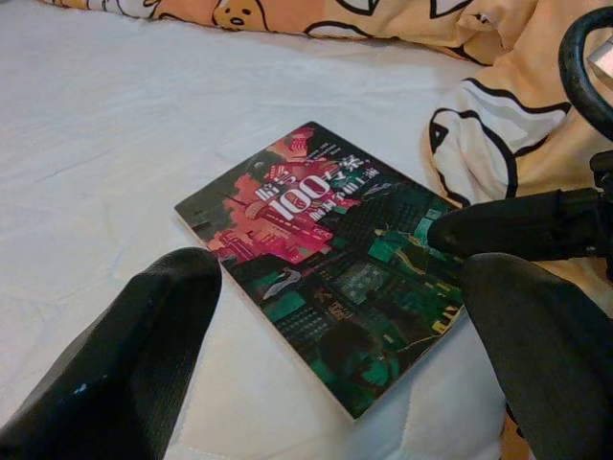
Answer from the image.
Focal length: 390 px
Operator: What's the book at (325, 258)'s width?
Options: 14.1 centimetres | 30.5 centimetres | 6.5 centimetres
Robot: 14.1 centimetres
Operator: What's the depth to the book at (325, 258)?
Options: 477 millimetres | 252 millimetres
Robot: 252 millimetres
